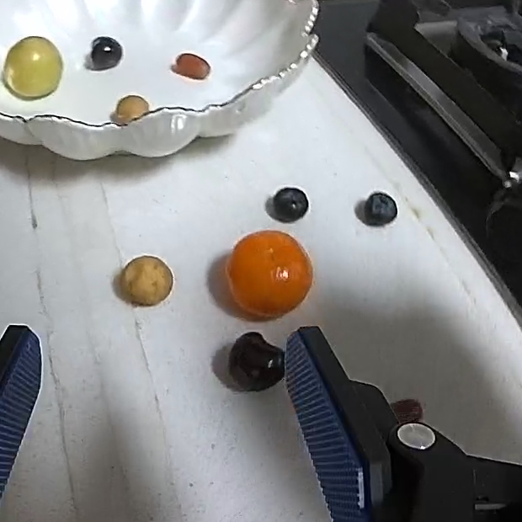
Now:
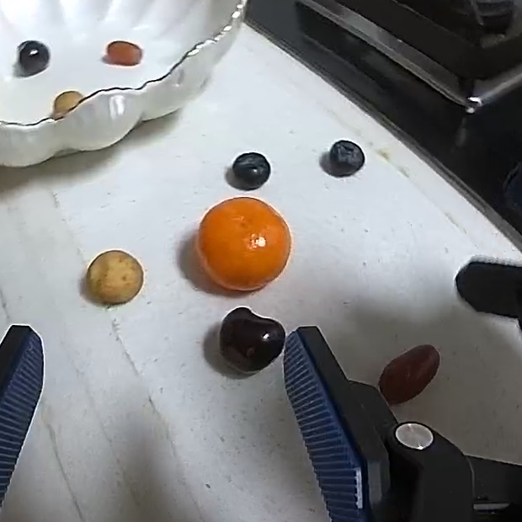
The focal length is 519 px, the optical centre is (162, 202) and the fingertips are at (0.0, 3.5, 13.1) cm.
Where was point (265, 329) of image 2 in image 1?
[272, 356]
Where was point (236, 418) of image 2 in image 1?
[231, 430]
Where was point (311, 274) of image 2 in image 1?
[324, 312]
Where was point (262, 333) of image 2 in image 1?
[268, 359]
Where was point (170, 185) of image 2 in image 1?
[213, 204]
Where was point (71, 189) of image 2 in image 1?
[120, 189]
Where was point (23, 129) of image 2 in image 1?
[87, 128]
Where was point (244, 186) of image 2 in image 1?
[281, 218]
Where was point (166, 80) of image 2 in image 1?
[228, 106]
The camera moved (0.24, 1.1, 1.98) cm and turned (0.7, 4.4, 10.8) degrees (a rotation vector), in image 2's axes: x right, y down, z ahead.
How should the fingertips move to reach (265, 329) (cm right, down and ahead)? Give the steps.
Same point in image 1: (272, 356)
Lens distortion: too large to triangulate
Depth: about 21.4 cm
Right of the camera: about 4.4 cm
Down from the camera: about 5.4 cm
From the fingertips = (right, down, depth) - fingertips = (4.4, 5.4, 21.4) - (0.0, 3.5, 13.1) = (4.4, 1.9, 8.3) cm
Is that point where the fingertips would close? no
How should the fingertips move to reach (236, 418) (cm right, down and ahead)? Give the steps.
Same point in image 1: (231, 430)
Lens distortion: too large to triangulate
Depth: about 20.9 cm
Right of the camera: about 3.2 cm
Down from the camera: about 9.4 cm
From the fingertips = (right, down, depth) - fingertips = (3.2, 9.4, 20.9) - (0.0, 3.5, 13.1) = (3.2, 5.9, 7.8) cm
Is that point where the fingertips would close? no
